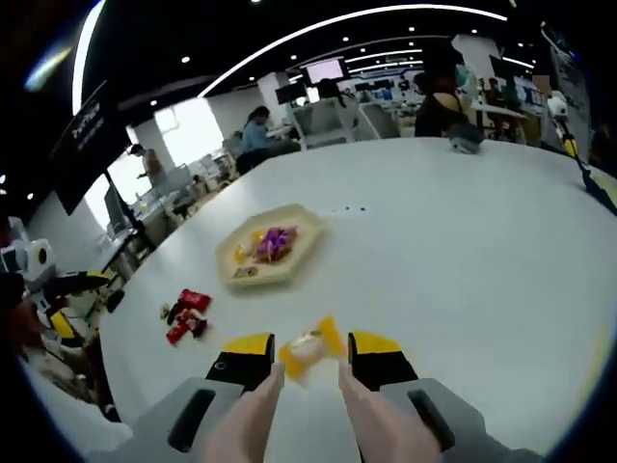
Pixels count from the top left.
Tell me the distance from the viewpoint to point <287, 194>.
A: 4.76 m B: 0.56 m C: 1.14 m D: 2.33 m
B: 0.56 m

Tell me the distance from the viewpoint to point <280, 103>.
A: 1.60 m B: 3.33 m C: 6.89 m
B: 3.33 m

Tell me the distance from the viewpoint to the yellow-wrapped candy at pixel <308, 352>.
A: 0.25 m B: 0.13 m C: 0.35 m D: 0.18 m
D: 0.18 m

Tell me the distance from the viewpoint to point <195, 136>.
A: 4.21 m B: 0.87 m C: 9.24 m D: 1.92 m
A: 4.21 m

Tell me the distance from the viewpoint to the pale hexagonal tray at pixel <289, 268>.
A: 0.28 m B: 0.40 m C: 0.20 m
A: 0.28 m

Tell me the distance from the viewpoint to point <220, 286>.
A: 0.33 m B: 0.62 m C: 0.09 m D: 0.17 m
A: 0.33 m

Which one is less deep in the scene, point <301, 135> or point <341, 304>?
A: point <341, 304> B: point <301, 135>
A: point <341, 304>

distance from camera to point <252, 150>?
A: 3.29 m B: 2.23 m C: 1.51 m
B: 2.23 m

